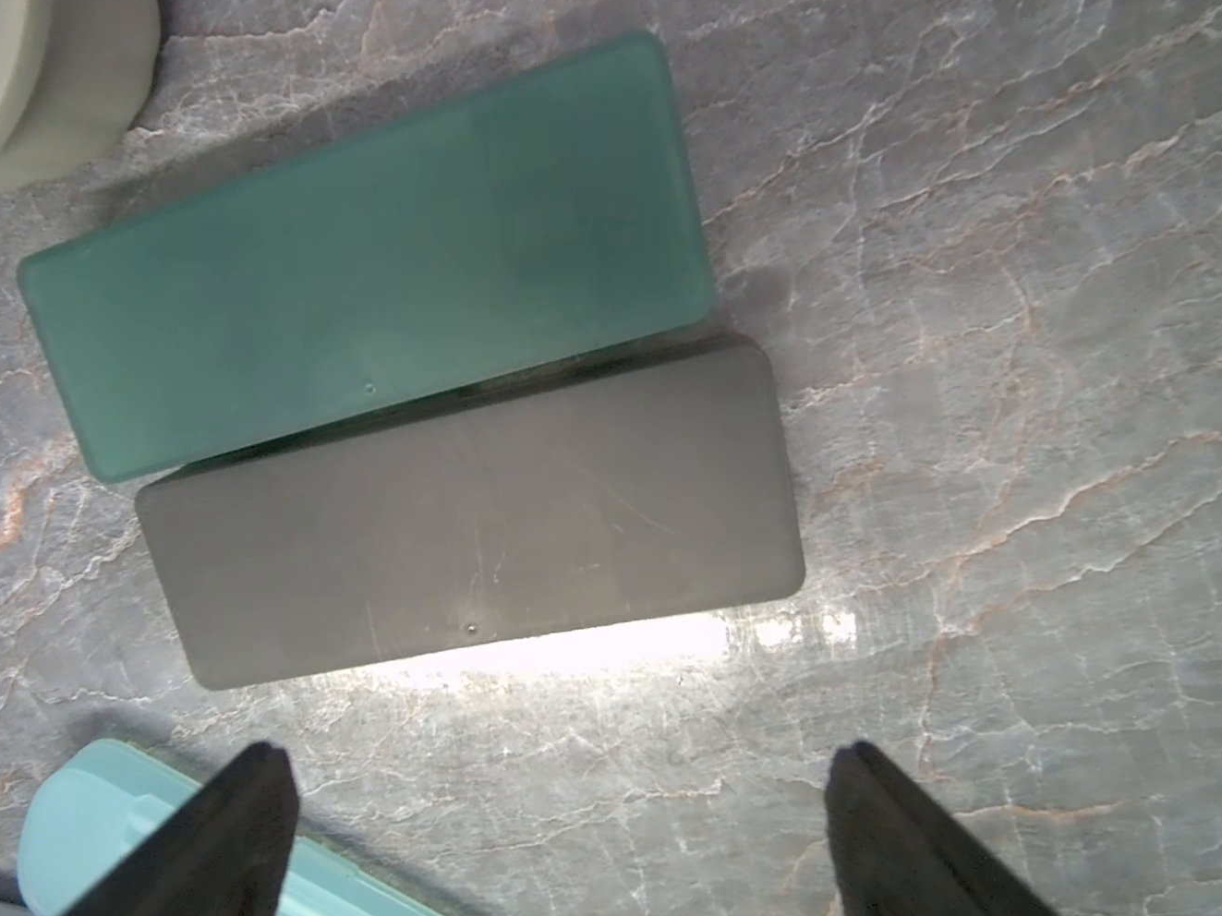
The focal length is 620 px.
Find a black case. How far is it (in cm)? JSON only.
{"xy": [468, 506], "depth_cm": 17.5}
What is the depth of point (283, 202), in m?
0.164
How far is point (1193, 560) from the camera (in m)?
0.179
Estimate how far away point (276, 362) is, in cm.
17.3
